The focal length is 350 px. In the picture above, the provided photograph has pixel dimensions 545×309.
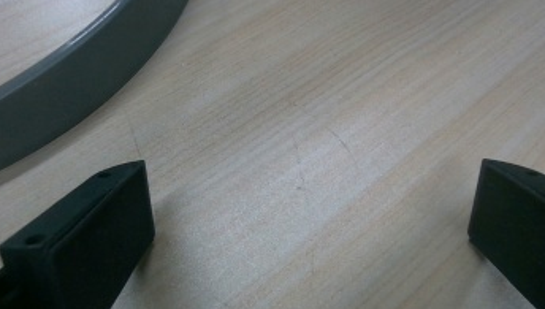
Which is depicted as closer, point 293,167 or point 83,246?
point 83,246

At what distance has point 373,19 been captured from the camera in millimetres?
137

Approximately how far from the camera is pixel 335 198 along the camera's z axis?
103mm

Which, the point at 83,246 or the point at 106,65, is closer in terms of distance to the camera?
the point at 83,246

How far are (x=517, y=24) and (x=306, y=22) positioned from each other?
86 mm

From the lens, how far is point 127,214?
0.076 m

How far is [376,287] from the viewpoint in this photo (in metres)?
0.092

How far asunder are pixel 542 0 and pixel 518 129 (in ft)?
0.232

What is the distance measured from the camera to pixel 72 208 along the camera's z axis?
0.066m

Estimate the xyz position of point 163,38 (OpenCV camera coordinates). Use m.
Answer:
(-0.042, -0.045, 0.134)

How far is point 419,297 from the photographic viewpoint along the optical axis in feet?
0.296

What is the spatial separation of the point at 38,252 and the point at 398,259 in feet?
0.274

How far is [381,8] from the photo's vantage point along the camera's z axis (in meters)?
0.140

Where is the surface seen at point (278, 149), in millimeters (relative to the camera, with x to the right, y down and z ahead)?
(2, -2, 111)

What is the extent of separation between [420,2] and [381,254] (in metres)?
0.107

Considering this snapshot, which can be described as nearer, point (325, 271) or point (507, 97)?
point (325, 271)

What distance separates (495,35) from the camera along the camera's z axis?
0.434 ft
